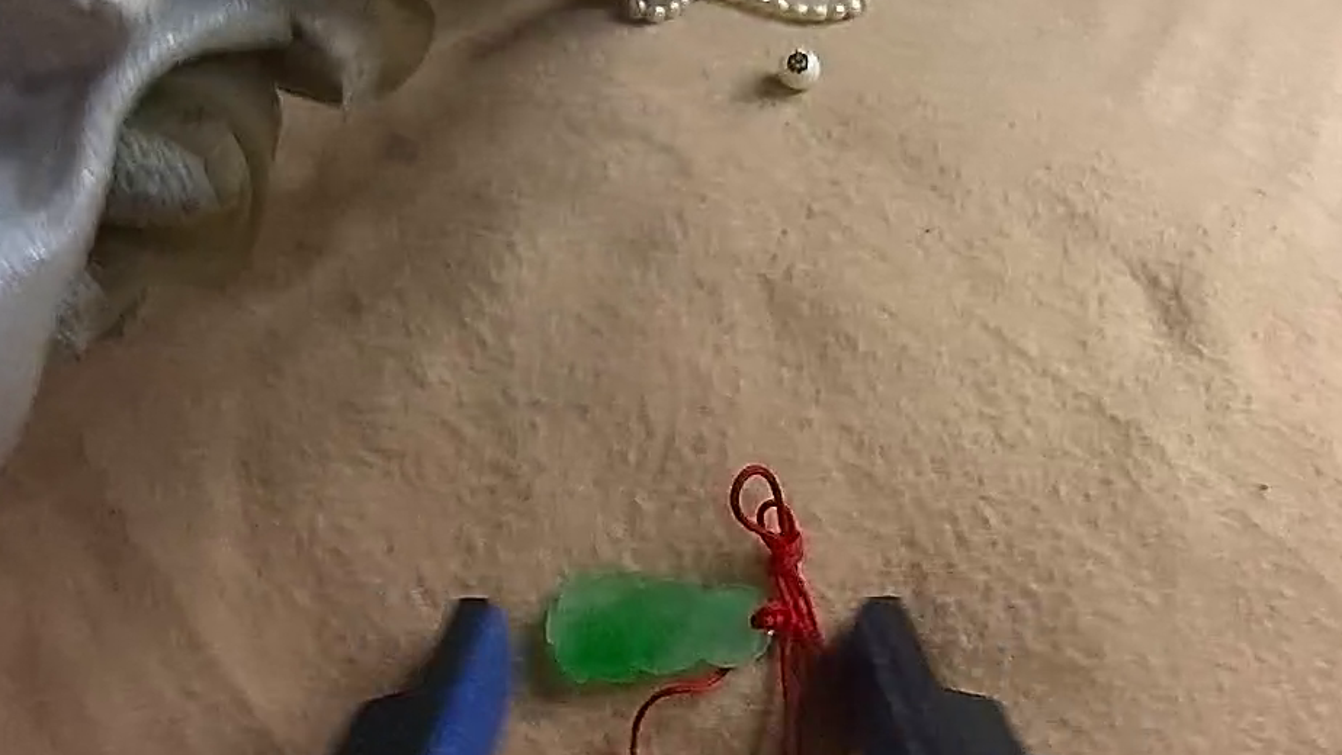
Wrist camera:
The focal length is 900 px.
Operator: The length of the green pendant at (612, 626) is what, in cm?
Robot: 2.9
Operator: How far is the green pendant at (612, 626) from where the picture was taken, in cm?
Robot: 12.2
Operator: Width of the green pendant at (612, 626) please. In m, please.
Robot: 0.014
